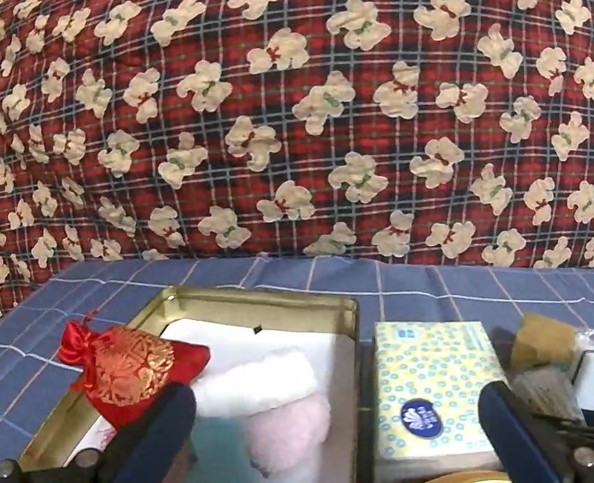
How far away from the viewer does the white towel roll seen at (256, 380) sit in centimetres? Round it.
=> 20
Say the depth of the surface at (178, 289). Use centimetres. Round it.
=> 33
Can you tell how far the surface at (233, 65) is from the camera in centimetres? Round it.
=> 40
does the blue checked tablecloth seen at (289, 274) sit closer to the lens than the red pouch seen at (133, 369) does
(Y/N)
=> N.
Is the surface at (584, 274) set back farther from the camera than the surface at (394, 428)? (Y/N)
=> Y.
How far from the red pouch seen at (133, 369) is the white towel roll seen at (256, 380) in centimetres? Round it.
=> 8
